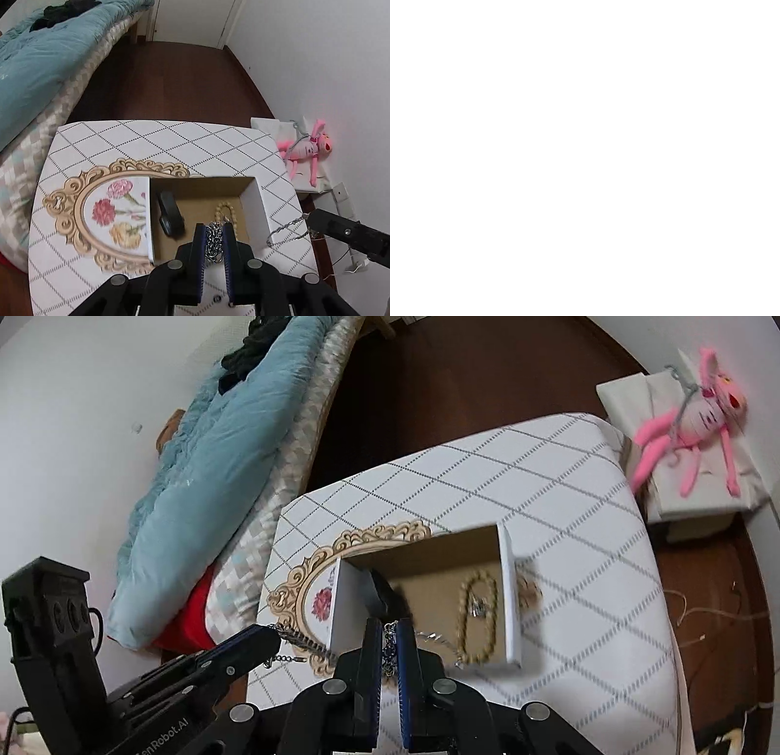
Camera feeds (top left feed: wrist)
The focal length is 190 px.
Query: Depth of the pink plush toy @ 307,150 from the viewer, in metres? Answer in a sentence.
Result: The pink plush toy @ 307,150 appears at a camera distance of 0.764 m.
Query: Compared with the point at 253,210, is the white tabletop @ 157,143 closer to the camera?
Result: No.
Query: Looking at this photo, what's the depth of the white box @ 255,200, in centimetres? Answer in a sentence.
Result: The white box @ 255,200 sits 29.3 cm from the camera.
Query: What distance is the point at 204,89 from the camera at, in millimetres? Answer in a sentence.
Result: The estimated depth of the point at 204,89 from the camera is 1365 mm.
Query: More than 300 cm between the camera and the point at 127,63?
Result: No.
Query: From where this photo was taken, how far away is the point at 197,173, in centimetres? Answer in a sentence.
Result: The camera is separated from the point at 197,173 by 36.5 cm.
